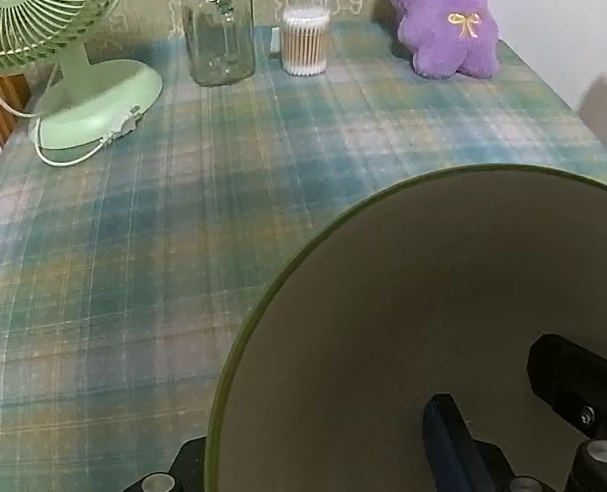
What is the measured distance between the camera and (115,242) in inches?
13.27

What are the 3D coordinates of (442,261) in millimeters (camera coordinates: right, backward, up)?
(34, -104, -4)

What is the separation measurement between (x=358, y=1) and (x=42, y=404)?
0.604 meters

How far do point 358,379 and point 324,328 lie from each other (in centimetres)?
2.1

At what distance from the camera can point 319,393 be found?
96 millimetres

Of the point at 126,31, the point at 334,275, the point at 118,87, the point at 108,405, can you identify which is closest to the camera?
the point at 334,275

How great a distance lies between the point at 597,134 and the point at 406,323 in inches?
38.89

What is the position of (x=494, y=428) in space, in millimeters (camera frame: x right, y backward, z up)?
(57, -114, -54)

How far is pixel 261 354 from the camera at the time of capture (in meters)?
0.081

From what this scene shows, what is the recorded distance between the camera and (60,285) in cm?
31.0

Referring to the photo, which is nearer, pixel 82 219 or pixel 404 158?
pixel 82 219

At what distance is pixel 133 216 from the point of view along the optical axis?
0.354 m

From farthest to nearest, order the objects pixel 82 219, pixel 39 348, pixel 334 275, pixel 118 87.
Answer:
pixel 118 87
pixel 82 219
pixel 39 348
pixel 334 275

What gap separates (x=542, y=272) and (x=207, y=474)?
9.3 cm

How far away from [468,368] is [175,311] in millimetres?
224

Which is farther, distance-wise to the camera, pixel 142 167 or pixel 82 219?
pixel 142 167

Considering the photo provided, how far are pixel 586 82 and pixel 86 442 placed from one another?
3.113 ft

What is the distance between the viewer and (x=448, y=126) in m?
0.432

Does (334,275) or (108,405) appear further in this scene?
(108,405)

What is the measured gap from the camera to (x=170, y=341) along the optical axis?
280 millimetres

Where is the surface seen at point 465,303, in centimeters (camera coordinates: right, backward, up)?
(4.3, -11.1, -1.5)

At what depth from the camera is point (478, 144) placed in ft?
1.357

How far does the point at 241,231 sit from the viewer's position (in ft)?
1.116
